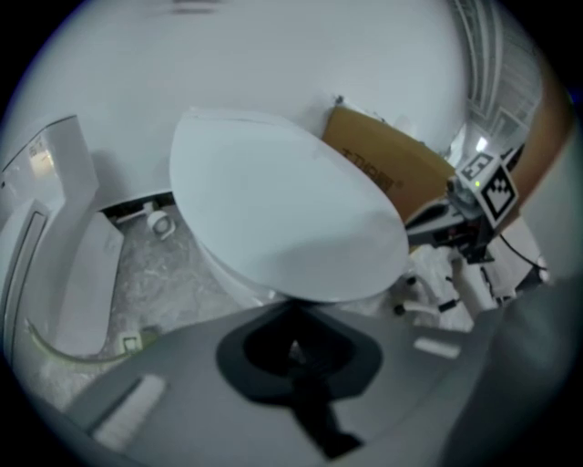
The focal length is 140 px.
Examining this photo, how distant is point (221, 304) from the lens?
0.445 meters

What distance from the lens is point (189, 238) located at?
0.562 meters

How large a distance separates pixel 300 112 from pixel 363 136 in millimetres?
360

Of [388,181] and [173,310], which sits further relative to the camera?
[388,181]

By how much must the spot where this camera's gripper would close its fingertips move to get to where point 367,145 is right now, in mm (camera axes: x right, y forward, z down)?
(344, 424, -474)

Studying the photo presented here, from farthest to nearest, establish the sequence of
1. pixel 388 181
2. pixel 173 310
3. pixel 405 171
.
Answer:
pixel 388 181 → pixel 405 171 → pixel 173 310

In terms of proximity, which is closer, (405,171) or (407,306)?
(405,171)

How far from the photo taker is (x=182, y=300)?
40.1 centimetres

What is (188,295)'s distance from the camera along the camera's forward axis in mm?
421

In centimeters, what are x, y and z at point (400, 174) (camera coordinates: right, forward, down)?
(44.1, 45.2, -24.6)

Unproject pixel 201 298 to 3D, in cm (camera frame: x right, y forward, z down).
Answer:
(-34.2, 43.2, 24.2)

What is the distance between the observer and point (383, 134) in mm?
457

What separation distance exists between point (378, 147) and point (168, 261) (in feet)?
3.447

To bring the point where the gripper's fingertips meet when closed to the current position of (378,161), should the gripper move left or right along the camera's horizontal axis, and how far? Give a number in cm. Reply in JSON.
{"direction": "right", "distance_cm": 37.7}

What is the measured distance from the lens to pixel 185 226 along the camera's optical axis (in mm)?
591

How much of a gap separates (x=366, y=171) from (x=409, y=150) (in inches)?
8.59

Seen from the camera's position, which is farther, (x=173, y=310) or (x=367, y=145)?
(x=367, y=145)

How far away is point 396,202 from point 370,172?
0.188 meters

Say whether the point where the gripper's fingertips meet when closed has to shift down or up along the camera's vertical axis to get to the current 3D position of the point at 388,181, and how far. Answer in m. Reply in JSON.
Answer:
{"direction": "up", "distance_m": 0.286}

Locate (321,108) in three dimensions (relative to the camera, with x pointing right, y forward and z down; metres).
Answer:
(0.162, 0.619, -0.725)

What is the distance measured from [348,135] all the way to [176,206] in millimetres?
1032

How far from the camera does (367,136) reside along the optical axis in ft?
1.701

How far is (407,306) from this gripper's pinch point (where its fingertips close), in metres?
0.816

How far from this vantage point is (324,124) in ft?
2.332

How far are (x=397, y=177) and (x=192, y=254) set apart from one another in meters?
0.938

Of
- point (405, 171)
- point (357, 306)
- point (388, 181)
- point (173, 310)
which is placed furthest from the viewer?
point (357, 306)

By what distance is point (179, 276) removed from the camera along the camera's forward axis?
0.449 m
